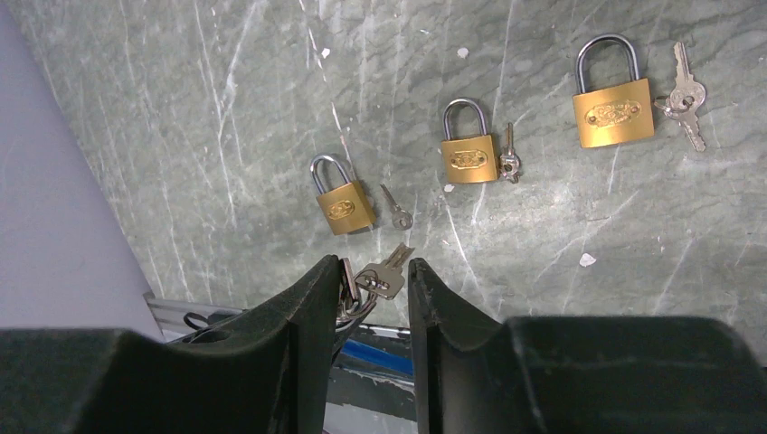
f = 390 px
closer: the small key at (401, 216) or the brass padlock at (613, 113): The brass padlock
approx. length of the brass padlock at (613, 113): 2.3 in
real distance the brass padlock at (613, 113) to the small key at (401, 216): 6.8 in
